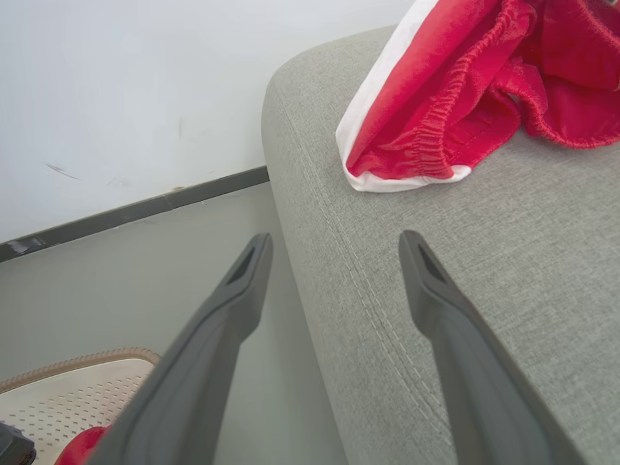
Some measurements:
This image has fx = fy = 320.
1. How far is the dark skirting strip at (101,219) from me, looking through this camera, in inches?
Close to 31.9 inches.
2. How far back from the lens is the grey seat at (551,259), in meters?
0.157 meters or so.
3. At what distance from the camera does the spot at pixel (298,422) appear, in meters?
Roughly 0.463 meters from the viewpoint.
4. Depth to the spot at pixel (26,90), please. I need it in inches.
The camera is 23.6 inches from the spot at pixel (26,90).
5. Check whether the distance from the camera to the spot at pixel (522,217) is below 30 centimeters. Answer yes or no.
Yes.
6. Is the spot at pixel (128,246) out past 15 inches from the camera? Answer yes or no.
Yes.
